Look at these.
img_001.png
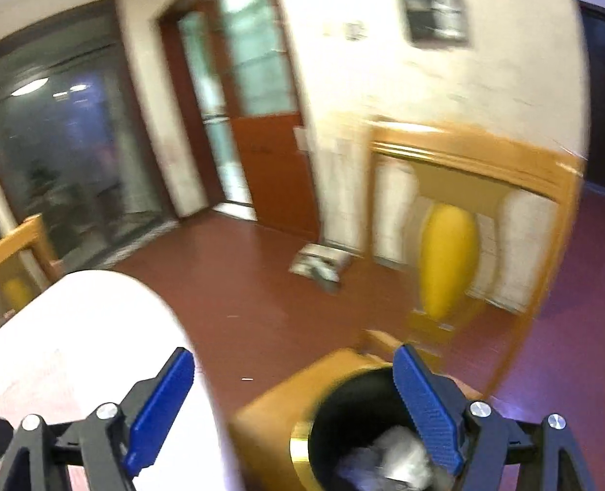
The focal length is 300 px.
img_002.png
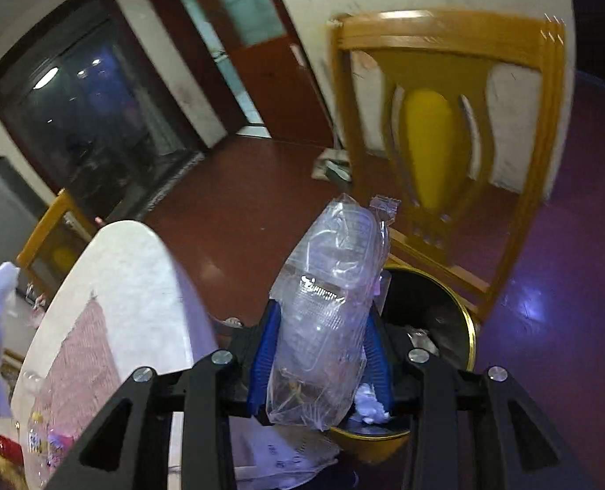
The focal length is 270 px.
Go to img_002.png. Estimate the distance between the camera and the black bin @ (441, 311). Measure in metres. 0.4
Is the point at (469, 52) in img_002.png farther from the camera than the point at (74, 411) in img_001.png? No.
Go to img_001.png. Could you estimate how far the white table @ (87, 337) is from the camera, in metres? 0.4
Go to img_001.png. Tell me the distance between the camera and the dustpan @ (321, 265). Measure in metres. 1.7
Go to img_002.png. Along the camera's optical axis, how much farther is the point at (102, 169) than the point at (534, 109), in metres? 1.5
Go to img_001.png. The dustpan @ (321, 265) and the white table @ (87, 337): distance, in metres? 1.4
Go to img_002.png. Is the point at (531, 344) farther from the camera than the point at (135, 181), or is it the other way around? point at (135, 181)
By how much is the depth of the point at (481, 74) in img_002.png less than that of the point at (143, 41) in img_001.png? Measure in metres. 1.7
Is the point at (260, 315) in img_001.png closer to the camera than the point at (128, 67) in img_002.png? Yes.
